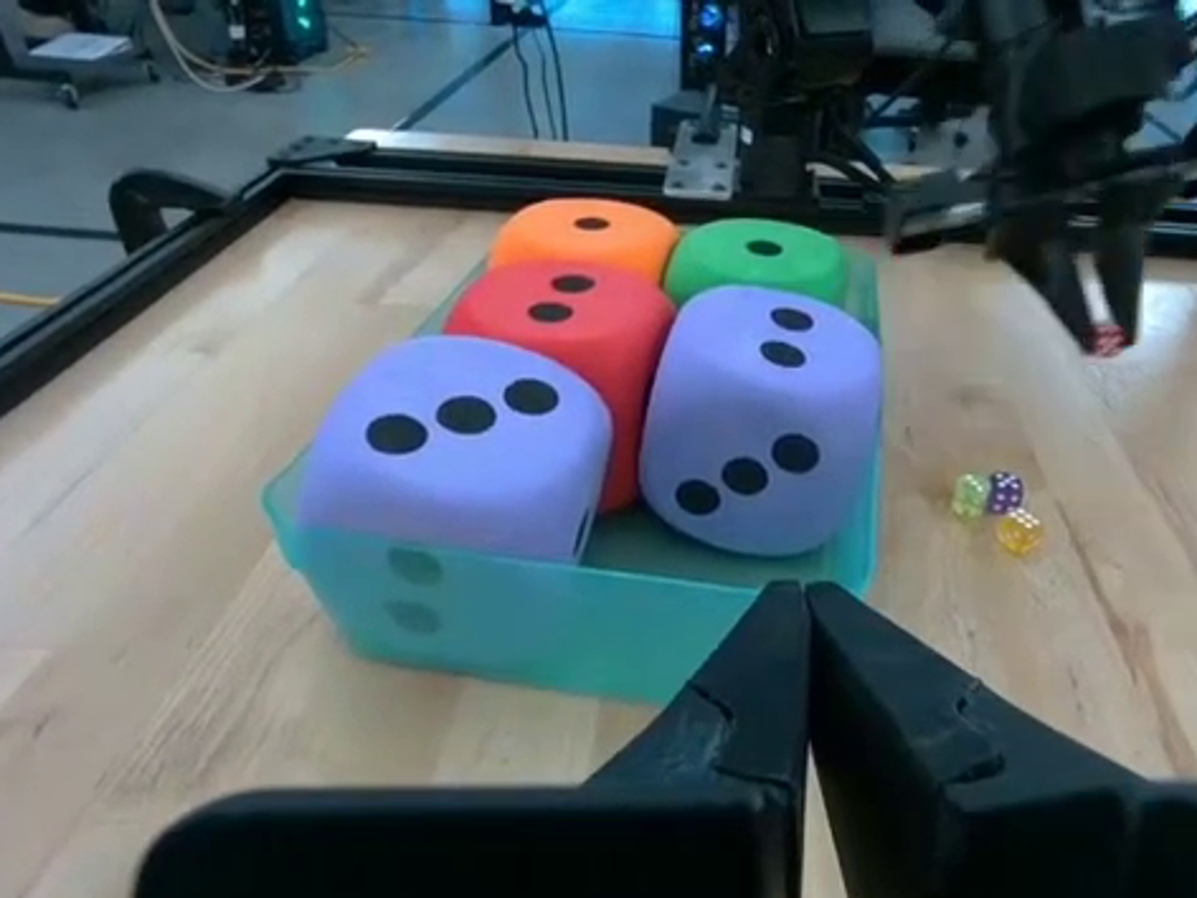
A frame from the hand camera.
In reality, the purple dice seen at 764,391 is 84mm wide.
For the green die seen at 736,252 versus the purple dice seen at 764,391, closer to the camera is the purple dice.
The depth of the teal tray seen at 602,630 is 248mm.
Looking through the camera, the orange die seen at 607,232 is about 386mm away.
